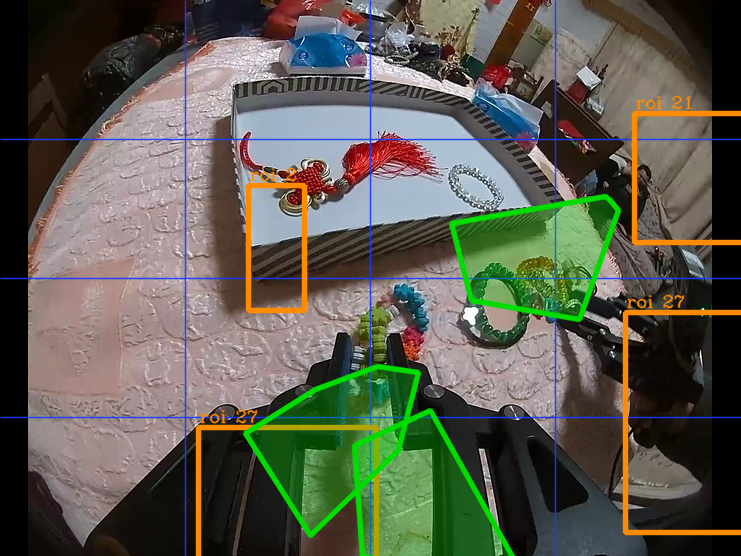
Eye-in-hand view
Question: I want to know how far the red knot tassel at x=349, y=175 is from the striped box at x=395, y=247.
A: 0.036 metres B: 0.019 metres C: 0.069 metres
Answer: C

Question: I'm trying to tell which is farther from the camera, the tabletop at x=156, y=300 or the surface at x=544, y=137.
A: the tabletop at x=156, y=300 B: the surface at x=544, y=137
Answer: B

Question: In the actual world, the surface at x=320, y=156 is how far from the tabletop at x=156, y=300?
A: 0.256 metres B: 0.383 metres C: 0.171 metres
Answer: C

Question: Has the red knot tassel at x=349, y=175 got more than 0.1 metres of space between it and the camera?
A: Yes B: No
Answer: A

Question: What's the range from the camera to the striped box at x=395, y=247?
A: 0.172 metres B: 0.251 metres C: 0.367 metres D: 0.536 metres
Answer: A

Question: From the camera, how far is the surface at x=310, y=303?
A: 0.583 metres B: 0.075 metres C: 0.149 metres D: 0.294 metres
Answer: C

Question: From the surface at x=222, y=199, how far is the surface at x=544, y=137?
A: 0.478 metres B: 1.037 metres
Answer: B

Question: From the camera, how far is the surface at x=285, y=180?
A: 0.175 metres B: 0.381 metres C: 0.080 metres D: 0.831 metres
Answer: A

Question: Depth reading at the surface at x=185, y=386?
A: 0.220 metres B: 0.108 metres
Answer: B

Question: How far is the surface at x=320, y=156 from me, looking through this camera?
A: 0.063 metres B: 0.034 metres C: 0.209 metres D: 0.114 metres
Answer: C

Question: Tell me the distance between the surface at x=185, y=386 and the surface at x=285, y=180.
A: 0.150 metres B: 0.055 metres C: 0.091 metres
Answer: A

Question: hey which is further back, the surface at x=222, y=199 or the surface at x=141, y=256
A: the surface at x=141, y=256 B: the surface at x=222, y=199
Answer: B

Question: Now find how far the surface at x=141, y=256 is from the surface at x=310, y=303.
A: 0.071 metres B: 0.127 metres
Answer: B

